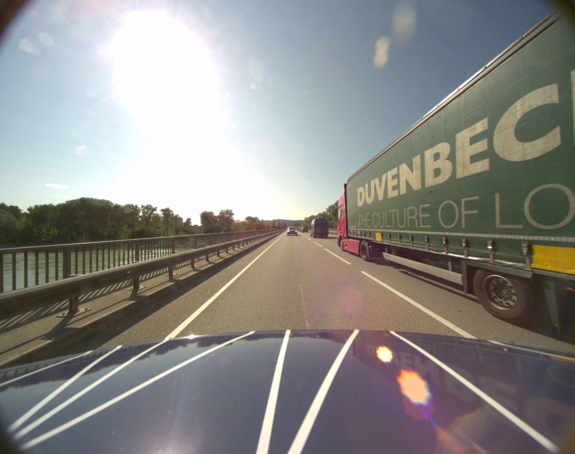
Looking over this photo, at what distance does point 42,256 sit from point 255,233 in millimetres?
22806

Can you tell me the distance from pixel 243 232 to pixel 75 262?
15460 millimetres

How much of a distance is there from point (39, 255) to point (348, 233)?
10709 mm

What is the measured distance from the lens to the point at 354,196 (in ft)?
31.6

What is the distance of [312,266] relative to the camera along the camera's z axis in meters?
8.50

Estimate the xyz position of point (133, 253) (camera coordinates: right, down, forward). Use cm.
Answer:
(-460, 73, 597)

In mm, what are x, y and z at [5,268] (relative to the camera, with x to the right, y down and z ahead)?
(-4642, 644, 3311)

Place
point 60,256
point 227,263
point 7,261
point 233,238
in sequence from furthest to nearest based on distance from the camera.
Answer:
point 233,238, point 227,263, point 60,256, point 7,261

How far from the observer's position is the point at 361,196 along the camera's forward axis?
8.64 meters

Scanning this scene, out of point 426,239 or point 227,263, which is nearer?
point 426,239

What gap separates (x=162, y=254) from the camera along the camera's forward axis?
730 cm

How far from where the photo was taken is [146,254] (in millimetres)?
6532

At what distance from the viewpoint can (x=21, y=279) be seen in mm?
3490

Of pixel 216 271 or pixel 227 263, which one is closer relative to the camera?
pixel 216 271

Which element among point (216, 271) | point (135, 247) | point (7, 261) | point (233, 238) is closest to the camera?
point (7, 261)

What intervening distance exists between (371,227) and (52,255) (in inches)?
339

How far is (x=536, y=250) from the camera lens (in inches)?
100

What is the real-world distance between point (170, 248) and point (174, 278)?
216cm

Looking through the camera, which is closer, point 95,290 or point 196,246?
point 95,290

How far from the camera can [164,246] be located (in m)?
7.44

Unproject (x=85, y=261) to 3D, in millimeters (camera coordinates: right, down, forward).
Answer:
(-4606, 722, 4580)

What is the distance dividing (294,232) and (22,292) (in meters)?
37.2

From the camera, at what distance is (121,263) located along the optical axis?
5.54 m
